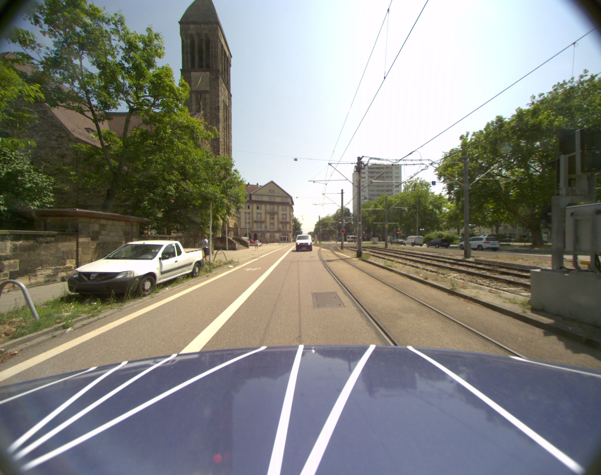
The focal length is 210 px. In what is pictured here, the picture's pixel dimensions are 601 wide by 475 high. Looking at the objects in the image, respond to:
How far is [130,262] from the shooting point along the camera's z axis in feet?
23.6

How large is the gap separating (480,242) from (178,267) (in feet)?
99.5

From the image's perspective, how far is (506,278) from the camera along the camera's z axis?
9.24m

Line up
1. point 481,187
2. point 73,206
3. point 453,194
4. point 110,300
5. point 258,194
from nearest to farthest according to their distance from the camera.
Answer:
point 110,300, point 73,206, point 481,187, point 453,194, point 258,194

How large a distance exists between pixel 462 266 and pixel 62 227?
18706 mm

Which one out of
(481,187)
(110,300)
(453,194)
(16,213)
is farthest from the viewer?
(453,194)

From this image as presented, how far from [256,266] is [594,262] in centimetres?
1204

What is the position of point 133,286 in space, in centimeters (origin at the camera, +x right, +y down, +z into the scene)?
(-425, 117, 535)

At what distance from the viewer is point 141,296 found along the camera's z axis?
5824mm

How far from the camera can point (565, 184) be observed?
3.55m

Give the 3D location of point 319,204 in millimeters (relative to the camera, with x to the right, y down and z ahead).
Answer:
(2273, -4446, 26952)

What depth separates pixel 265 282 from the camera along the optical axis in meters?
8.16

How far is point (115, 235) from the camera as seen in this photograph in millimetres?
9624

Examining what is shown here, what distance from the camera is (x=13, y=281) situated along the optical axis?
621 cm

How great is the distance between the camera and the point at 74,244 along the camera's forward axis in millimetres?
7866

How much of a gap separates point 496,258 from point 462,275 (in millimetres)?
6724

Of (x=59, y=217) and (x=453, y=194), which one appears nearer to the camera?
(x=59, y=217)

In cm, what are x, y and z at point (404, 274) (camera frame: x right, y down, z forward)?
(414, 138, 848)

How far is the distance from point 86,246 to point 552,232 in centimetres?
1364

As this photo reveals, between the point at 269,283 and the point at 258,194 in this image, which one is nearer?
the point at 269,283

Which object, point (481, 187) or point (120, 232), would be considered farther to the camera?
point (481, 187)

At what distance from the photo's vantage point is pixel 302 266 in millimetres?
11963

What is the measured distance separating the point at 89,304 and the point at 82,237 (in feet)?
13.7
